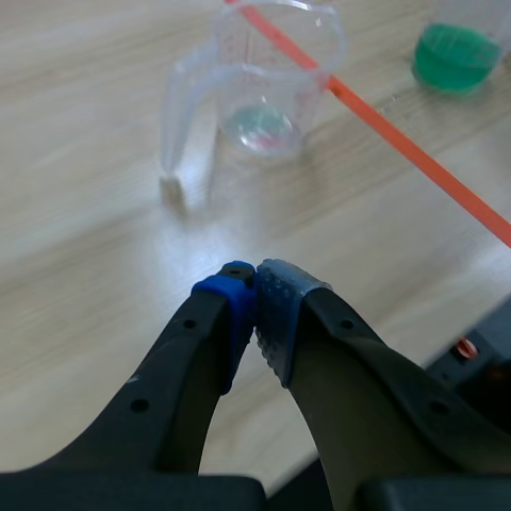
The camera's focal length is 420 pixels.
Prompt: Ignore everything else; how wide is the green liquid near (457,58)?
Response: 7.3 centimeters

